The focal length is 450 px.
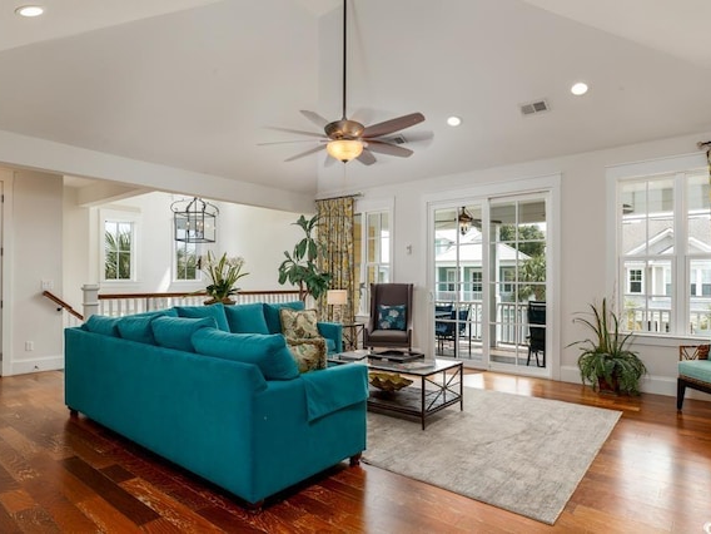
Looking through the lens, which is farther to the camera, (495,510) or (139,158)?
(139,158)

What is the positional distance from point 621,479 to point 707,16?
3.12 m

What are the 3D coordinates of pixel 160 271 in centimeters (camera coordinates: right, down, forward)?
(-411, 9, 943)

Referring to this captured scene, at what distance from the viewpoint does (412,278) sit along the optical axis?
6.79 meters

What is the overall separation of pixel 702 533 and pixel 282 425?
218 cm

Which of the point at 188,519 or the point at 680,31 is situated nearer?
the point at 188,519

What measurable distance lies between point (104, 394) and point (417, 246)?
4.56 m

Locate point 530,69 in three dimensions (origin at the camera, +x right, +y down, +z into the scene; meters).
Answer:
(1.66, -1.87, 4.25)

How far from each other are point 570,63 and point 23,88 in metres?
5.00

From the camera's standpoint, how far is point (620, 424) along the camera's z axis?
3.84m

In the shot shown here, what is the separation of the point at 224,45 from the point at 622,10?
3.32 metres

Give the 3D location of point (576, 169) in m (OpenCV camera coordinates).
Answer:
(2.64, -1.16, 5.36)

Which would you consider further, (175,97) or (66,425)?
(175,97)

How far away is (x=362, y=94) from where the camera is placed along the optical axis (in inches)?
201

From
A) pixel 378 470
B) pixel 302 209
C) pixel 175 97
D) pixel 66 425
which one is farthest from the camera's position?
pixel 302 209

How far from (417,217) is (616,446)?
4145 mm

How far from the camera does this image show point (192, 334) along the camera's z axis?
2.85 meters

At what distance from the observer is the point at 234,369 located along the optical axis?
2.39 metres

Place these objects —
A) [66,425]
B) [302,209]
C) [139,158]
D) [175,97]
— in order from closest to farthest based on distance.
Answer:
[66,425] < [175,97] < [139,158] < [302,209]

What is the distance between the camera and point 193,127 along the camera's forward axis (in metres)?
5.29

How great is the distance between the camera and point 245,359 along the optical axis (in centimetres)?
247

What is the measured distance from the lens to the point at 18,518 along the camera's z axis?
7.62 feet

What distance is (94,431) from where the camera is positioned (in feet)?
11.8
